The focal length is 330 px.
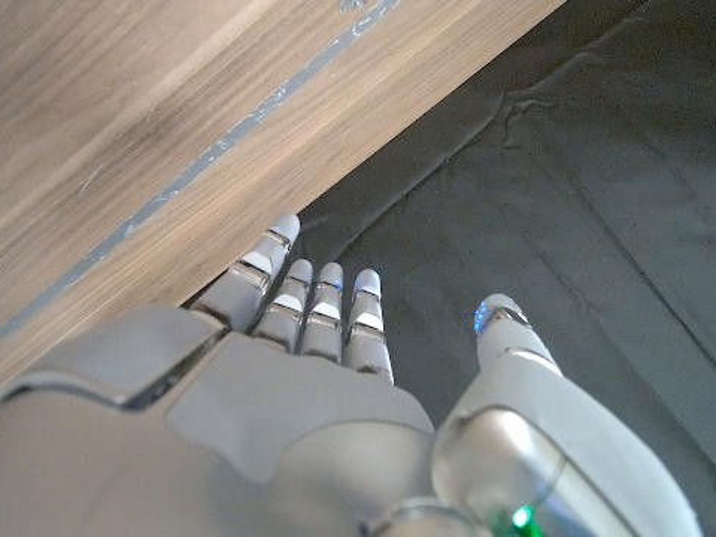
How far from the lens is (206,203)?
1.138ft

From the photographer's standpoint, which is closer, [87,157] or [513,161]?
[87,157]

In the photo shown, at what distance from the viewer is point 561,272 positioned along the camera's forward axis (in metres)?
0.490

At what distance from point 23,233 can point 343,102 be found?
0.294 meters

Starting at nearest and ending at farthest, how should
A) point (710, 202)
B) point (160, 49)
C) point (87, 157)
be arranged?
point (160, 49)
point (87, 157)
point (710, 202)

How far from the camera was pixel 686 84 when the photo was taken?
47.6 centimetres

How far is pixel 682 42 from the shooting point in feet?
1.580

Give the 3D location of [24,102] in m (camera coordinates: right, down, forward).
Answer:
(-0.171, -0.078, 0.166)

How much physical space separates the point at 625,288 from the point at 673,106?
0.776ft

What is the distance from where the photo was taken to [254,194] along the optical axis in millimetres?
397

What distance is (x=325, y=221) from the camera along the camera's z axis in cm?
53.8

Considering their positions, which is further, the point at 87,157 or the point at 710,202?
the point at 710,202

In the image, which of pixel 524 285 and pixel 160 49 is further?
pixel 524 285

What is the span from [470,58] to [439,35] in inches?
4.84

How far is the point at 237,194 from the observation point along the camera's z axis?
37.4cm

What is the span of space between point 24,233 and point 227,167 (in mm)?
159

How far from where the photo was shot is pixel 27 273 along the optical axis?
0.262m

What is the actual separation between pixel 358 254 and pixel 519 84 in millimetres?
329

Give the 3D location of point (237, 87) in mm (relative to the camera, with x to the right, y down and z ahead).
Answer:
(-90, -125, 249)

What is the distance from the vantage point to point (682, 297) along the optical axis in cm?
47.1

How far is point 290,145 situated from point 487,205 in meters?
0.303

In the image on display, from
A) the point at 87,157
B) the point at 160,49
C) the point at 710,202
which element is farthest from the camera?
the point at 710,202

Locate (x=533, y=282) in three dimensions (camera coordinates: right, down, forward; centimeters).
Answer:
(25.6, 2.0, 49.5)
